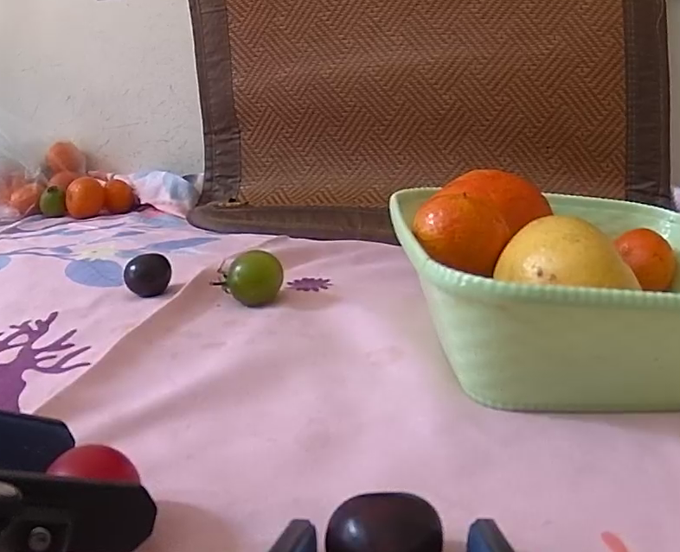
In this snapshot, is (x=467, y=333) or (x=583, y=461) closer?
(x=583, y=461)

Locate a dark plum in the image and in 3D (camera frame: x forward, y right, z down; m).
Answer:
(383,548), at (0.139, 0.010, 0.062)

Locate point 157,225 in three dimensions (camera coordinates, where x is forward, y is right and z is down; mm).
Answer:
(506, -147, -44)

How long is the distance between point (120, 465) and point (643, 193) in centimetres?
43.5

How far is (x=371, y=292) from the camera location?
0.342 meters

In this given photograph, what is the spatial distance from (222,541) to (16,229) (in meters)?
0.435

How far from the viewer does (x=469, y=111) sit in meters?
0.489

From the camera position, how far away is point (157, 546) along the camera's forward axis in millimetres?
162

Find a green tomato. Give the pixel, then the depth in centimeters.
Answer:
(256, 278), 32.0 centimeters

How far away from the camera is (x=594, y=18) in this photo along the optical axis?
43.5 centimetres

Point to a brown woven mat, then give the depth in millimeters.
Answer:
(429, 36), 483 millimeters

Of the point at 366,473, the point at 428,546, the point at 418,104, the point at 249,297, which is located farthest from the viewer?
the point at 418,104

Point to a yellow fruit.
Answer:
(563, 254)

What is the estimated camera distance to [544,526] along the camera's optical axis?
168 millimetres

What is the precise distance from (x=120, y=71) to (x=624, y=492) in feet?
1.900

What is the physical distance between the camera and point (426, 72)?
1.604 ft

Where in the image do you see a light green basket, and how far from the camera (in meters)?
(602, 356), 0.208 meters

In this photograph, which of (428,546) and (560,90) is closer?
(428,546)

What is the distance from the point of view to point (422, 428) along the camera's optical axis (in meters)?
0.216

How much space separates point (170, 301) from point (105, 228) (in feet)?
0.762

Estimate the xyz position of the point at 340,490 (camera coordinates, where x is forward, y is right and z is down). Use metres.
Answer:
(0.186, 0.000, 0.064)

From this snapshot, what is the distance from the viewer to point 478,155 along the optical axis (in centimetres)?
50.5
